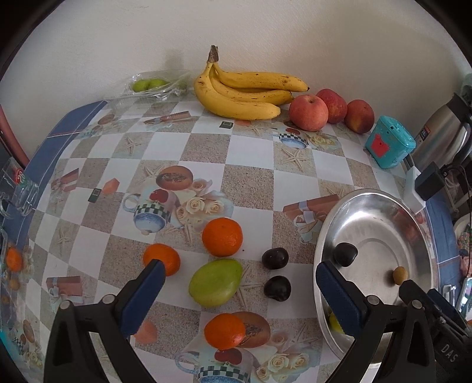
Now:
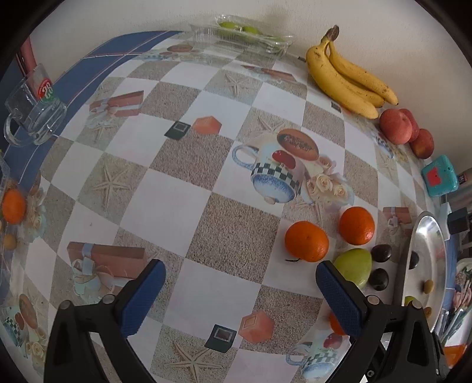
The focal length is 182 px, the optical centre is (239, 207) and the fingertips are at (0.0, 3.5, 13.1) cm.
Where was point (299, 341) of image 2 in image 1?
[184, 349]
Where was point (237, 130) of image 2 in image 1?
[128, 184]
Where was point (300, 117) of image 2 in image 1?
[179, 152]
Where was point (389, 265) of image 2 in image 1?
[299, 269]
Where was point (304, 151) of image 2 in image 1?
[178, 183]
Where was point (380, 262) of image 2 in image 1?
[276, 269]
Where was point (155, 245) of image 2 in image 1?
[84, 273]
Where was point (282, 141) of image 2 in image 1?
[159, 181]
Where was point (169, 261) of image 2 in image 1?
[91, 283]
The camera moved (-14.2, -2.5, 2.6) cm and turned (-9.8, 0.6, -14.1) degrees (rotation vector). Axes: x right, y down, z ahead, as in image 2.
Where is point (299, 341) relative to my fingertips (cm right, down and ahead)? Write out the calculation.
In image 1: (184, 349)
Lens distortion: too large to triangulate
Depth ≈ 12.8 cm
Right of the camera ≈ 5.6 cm
Down from the camera ≈ 12.4 cm
Offset = (right, down, depth) - fingertips = (5.6, 12.4, 12.8) - (0.0, 3.5, 13.1) = (5.6, 8.9, -0.3) cm
Is that point where the fingertips would close? no
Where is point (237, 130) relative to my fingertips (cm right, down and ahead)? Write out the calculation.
In image 1: (128, 184)
Lens distortion: too large to triangulate
Depth ≈ 18.3 cm
Right of the camera ≈ -0.2 cm
Down from the camera ≈ -8.3 cm
Offset = (right, down, depth) - fingertips = (-0.2, -8.3, 18.3) - (0.0, 3.5, 13.1) = (-0.2, -11.8, 5.2) cm
Is that point where the fingertips would close? no
